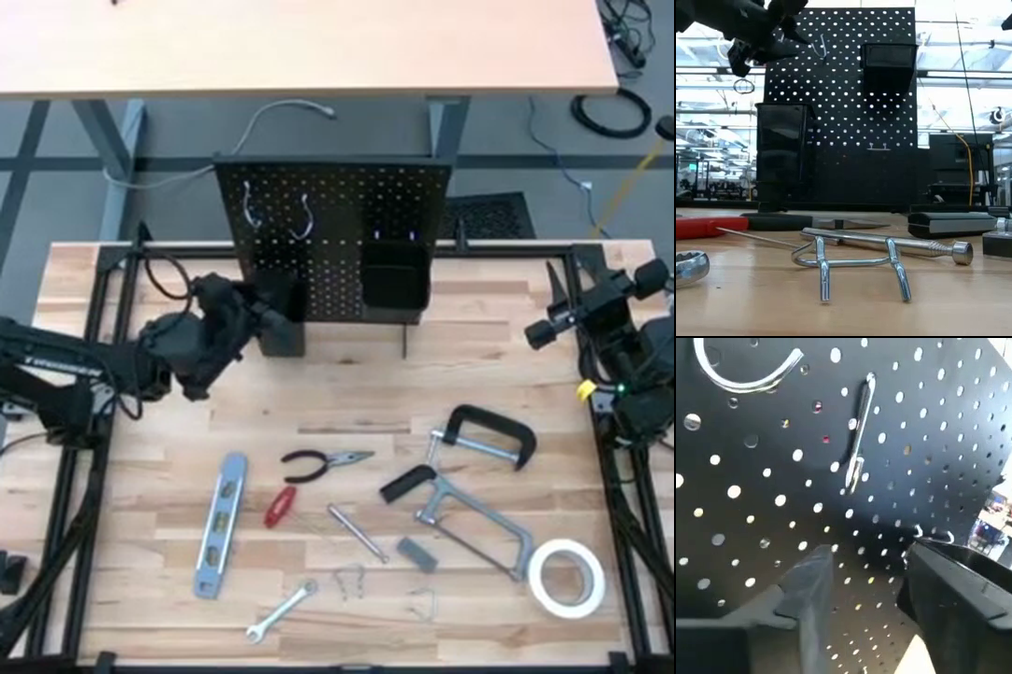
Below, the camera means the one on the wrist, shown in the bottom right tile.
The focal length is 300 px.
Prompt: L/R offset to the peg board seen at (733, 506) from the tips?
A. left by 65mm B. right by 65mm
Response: A

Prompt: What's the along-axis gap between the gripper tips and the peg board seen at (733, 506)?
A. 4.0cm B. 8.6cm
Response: A

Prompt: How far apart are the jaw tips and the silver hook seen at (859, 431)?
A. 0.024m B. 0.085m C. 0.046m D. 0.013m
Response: B

